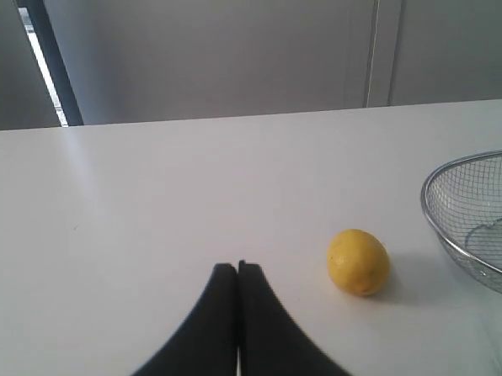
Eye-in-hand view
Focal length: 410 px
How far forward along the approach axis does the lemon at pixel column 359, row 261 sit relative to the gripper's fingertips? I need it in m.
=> Approximately 0.217 m.
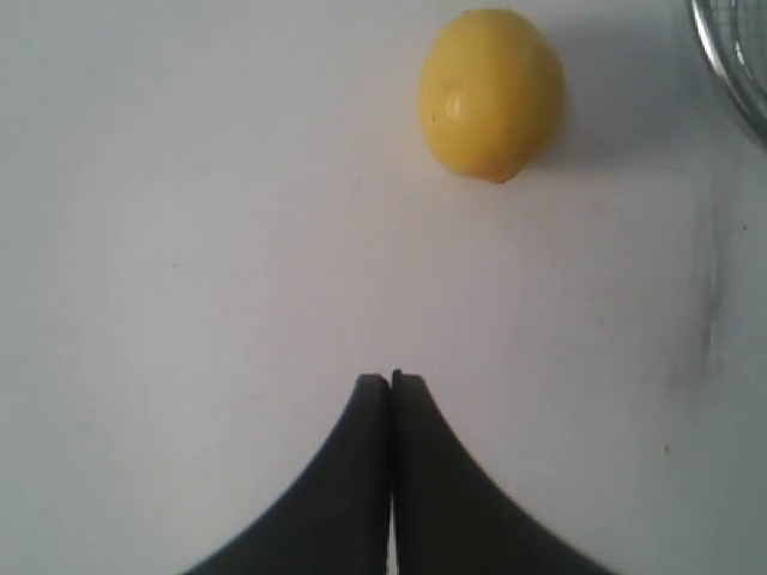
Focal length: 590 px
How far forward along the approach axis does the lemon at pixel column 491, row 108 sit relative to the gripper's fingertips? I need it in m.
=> Approximately 0.122 m.
